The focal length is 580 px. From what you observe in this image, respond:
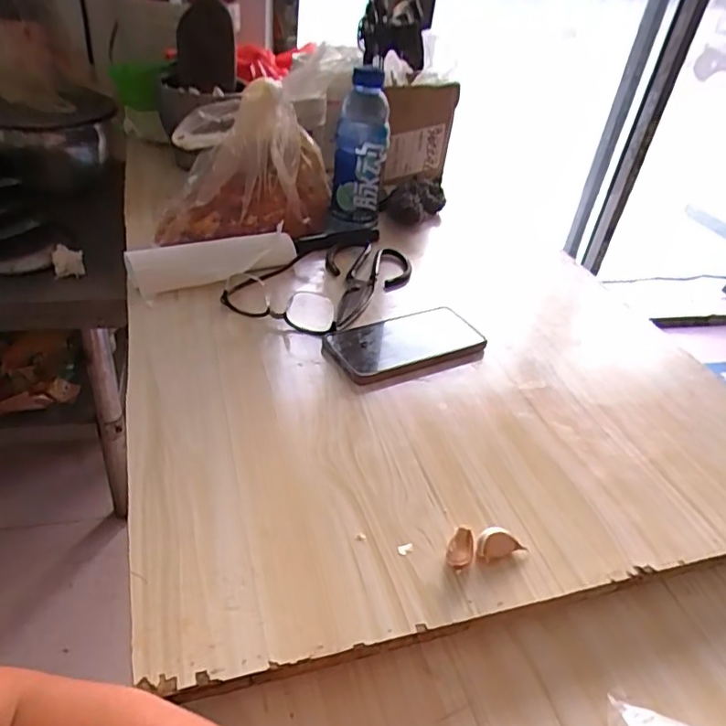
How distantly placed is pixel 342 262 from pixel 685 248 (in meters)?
1.873

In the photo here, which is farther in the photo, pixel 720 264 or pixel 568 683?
pixel 720 264

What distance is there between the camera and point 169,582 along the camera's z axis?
14.32 inches

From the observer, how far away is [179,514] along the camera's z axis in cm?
41.0

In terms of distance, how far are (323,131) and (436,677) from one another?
0.748 metres

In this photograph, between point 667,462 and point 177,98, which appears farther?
point 177,98

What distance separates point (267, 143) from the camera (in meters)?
0.705

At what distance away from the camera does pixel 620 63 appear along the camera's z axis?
1663 millimetres

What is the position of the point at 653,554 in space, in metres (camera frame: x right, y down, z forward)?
(0.211, 0.140, 0.422)

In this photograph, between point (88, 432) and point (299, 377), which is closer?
point (299, 377)

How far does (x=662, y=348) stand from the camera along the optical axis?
2.110 m

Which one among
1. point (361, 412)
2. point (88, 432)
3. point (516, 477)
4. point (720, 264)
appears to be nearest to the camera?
point (516, 477)

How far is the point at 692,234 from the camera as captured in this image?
2.078 m

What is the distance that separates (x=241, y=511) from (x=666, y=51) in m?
1.713

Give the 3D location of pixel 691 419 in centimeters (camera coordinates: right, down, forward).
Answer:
(32.5, 5.6, 57.3)

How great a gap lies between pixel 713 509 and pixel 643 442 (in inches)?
3.10

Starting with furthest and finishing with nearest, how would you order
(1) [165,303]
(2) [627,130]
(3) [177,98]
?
(2) [627,130]
(3) [177,98]
(1) [165,303]

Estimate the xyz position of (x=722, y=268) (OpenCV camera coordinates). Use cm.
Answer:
(137.4, -36.1, 221.4)

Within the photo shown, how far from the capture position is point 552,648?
1.269 ft

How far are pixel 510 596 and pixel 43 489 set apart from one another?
118.4cm

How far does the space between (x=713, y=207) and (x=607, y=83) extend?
26.03 inches

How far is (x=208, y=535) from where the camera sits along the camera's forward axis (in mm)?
394

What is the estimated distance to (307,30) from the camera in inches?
63.94
